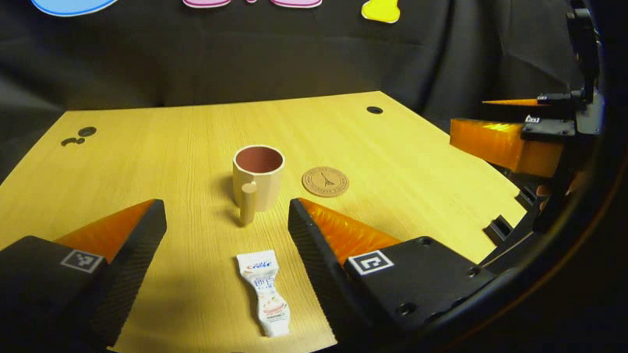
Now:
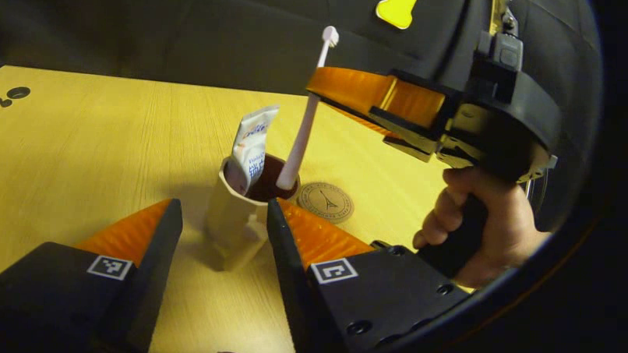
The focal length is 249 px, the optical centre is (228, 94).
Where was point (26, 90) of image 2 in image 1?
[93, 129]
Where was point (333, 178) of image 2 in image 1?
[335, 164]
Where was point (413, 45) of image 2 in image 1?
[409, 33]
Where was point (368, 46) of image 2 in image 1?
[365, 44]
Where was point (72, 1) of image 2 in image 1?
[113, 57]
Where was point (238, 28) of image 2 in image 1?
[247, 55]
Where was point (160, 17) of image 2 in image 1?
[184, 58]
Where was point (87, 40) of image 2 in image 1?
[132, 83]
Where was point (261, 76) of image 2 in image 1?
[276, 89]
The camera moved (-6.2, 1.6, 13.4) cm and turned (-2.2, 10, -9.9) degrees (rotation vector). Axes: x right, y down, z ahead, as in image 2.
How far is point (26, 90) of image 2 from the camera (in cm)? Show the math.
In image 1: (93, 129)
Lens distortion: too large to triangulate
Depth ≈ 37.9 cm
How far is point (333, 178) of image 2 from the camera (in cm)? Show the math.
In image 1: (335, 164)
Lens distortion: too large to triangulate
Depth ≈ 35.3 cm
